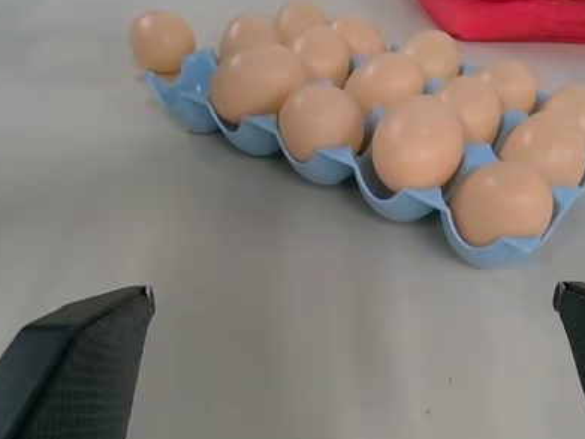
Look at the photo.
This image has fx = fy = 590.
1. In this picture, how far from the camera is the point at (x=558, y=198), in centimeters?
25.9
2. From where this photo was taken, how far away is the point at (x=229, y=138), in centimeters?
32.5
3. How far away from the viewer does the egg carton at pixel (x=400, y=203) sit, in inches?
10.5
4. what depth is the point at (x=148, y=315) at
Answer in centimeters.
10.4
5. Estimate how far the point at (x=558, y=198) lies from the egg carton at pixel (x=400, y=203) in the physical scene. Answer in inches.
2.8
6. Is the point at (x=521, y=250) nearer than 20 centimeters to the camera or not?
no
